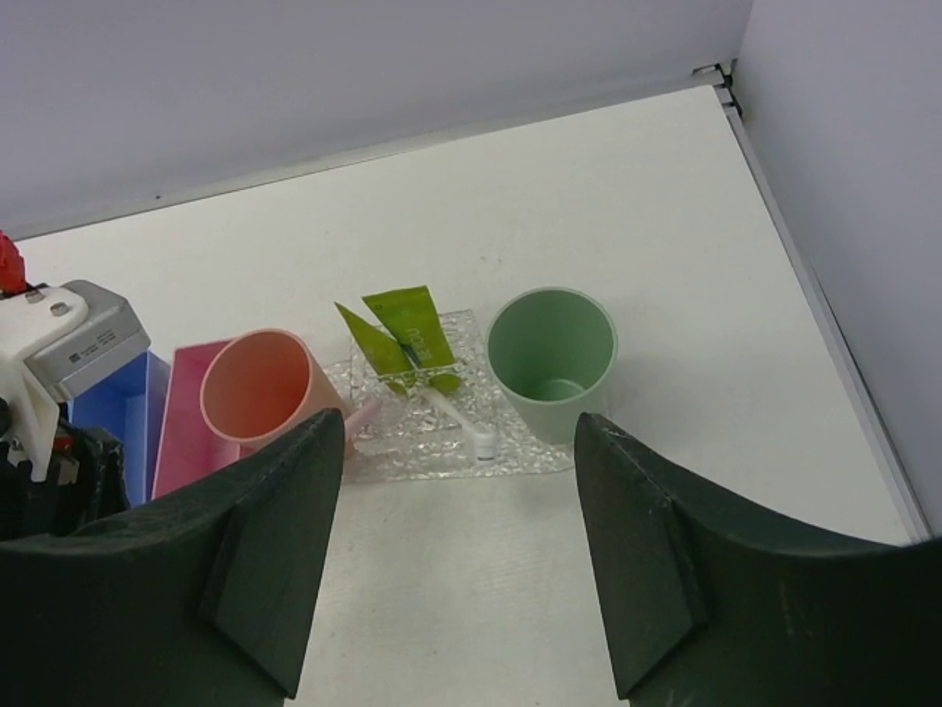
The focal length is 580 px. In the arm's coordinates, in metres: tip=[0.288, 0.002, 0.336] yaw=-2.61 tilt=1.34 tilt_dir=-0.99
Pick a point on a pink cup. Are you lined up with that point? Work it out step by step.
Pink cup: at (265, 385)
Spot straight below the gripper: (547, 568)
Offset right in the picture ≈ -0.214 m
Offset up in the picture ≈ 0.135 m
Picture right, in the arm's axes = (cos(yaw), sin(yaw)) = (cos(-2.61), sin(-2.61)) = (-0.862, -0.507)
Picture up, in the arm's axes = (-sin(yaw), cos(yaw)) = (0.507, -0.862)
Move = offset right × picture right + offset up × picture up = -0.214 × (-0.862, -0.507) + 0.135 × (0.507, -0.862) = (0.253, -0.008) m
New position = tip + move = (0.288, 0.002) + (0.253, -0.008) = (0.541, -0.006) m
Distance to move = √(0.253² + (-0.008)²) = 0.253 m
Lined up (within 0.02 m)? 0.253 ≥ 0.02, so no
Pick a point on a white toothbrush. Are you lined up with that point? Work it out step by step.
White toothbrush: at (451, 408)
Spot straight below the gripper: (547, 568)
Offset right in the picture ≈ -0.076 m
Offset up in the picture ≈ 0.134 m
Picture right, in the arm's axes = (cos(yaw), sin(yaw)) = (cos(-2.61), sin(-2.61)) = (-0.862, -0.507)
Picture up, in the arm's axes = (-sin(yaw), cos(yaw)) = (0.507, -0.862)
Move = offset right × picture right + offset up × picture up = -0.076 × (-0.862, -0.507) + 0.134 × (0.507, -0.862) = (0.133, -0.077) m
New position = tip + move = (0.288, 0.002) + (0.133, -0.077) = (0.421, -0.075) m
Distance to move = √(0.133² + (-0.077)²) = 0.154 m
Lined up (within 0.02 m)? 0.154 ≥ 0.02, so no
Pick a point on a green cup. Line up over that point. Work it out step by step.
Green cup: at (552, 354)
Spot straight below the gripper: (547, 568)
Offset right in the picture ≈ 0.017 m
Offset up in the picture ≈ 0.158 m
Picture right, in the arm's axes = (cos(yaw), sin(yaw)) = (cos(-2.61), sin(-2.61)) = (-0.862, -0.507)
Picture up, in the arm's axes = (-sin(yaw), cos(yaw)) = (0.507, -0.862)
Move = offset right × picture right + offset up × picture up = 0.017 × (-0.862, -0.507) + 0.158 × (0.507, -0.862) = (0.065, -0.145) m
New position = tip + move = (0.288, 0.002) + (0.065, -0.145) = (0.353, -0.143) m
Distance to move = √(0.065² + (-0.145)²) = 0.159 m
Lined up to begin with (within 0.02 m)? 0.159 ≥ 0.02, so no
